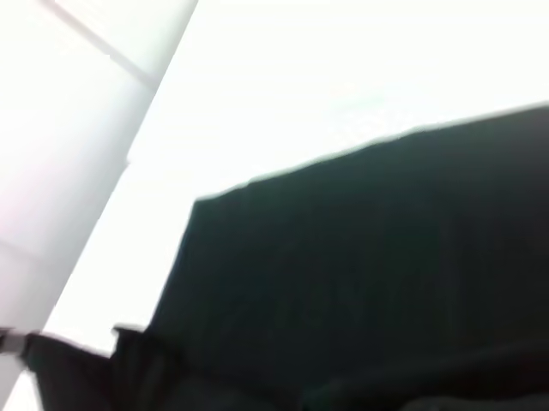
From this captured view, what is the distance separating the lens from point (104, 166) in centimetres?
102.6

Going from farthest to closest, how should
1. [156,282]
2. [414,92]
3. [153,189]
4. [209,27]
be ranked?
[209,27]
[153,189]
[156,282]
[414,92]

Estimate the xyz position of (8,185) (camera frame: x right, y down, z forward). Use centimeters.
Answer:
(-47.2, -3.7, 91.1)

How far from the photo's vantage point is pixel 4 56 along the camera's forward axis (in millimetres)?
899

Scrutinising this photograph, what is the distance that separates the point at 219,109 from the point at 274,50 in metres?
0.12

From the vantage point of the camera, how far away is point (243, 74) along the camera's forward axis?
0.81 meters

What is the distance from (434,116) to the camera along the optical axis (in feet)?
1.56

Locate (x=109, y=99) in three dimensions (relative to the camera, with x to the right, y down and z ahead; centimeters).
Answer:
(-33.5, -21.0, 102.6)

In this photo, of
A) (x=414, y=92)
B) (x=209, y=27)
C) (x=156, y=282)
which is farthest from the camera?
(x=209, y=27)

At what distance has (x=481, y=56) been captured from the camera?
47.1cm

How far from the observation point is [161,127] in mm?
941

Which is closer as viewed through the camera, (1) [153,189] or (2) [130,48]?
(1) [153,189]

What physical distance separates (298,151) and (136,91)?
1.923ft

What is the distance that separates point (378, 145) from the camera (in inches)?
20.04

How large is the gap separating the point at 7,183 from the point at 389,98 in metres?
0.70

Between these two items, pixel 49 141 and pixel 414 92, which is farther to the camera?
pixel 49 141

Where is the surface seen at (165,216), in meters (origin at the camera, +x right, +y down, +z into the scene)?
(-0.167, 0.014, 0.762)

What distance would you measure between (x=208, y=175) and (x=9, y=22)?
19.27 inches

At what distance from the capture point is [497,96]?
1.432 feet

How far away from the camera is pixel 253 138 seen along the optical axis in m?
0.69

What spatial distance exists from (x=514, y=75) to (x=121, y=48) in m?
0.81

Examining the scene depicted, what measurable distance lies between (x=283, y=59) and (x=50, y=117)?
1.572ft
